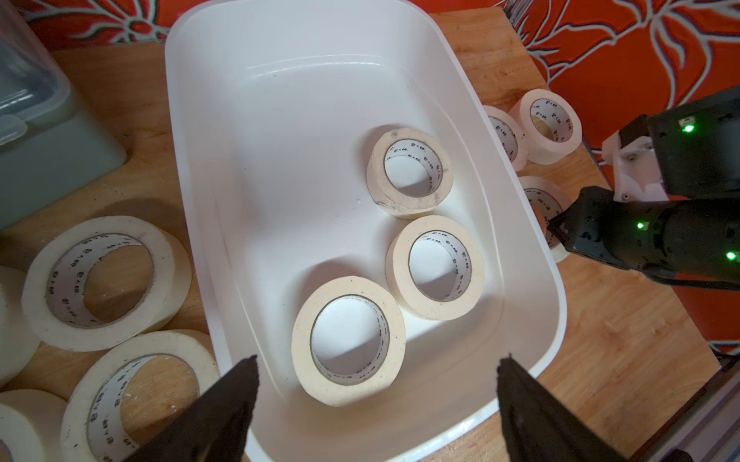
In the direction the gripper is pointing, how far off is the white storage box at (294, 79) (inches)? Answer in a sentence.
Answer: For the fingertips to be even with the white storage box at (294, 79), the arm must advance 14.5 in.
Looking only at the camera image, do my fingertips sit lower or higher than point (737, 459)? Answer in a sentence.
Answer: In the camera image, the fingertips appear higher than point (737, 459).
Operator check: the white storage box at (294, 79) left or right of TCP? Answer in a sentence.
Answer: Relative to my fingers, the white storage box at (294, 79) is on my left.
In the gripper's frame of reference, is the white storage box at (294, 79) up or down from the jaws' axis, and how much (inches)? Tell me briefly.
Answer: It's 3.7 in up in the gripper's frame.
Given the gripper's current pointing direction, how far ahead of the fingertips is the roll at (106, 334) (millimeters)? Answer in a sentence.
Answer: Looking down the gripper's axis, the fingertips are behind the roll at (106, 334) by 99 mm.
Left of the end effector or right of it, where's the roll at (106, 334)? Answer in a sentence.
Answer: From the hand's current position, the roll at (106, 334) is to the left.
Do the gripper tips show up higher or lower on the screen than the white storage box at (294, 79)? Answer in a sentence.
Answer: In the image, the gripper tips appear lower than the white storage box at (294, 79).
